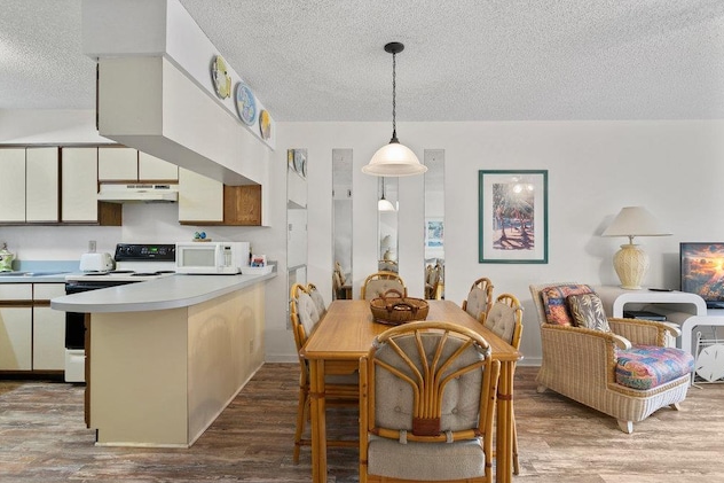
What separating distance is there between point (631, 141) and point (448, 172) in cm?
185

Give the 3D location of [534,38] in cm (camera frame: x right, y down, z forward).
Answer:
(106, -125, 233)

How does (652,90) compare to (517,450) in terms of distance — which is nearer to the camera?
(517,450)

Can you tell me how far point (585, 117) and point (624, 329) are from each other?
6.70 ft

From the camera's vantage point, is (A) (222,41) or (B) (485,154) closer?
(A) (222,41)

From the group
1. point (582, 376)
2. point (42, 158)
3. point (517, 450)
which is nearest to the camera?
point (517, 450)

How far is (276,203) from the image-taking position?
12.8 ft

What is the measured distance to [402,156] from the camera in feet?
7.79

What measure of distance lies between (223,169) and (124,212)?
5.62 feet

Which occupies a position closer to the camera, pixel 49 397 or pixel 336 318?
pixel 336 318

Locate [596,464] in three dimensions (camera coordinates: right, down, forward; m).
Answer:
(1.29, 1.23, 2.08)

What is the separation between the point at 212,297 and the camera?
239 centimetres

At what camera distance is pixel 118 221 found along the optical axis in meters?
3.78

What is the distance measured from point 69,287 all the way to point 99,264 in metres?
0.40

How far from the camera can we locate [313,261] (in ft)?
12.8

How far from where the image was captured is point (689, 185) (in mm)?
3770

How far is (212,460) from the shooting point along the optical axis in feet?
6.87

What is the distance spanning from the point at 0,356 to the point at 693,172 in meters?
6.66

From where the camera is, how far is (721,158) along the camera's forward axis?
3756 millimetres

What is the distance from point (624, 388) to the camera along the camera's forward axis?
96.6 inches

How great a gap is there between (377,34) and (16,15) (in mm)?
2047

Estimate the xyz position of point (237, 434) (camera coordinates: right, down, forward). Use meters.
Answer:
(-0.78, 1.21, 2.38)

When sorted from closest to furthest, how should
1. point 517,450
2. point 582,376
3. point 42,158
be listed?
point 517,450 < point 582,376 < point 42,158
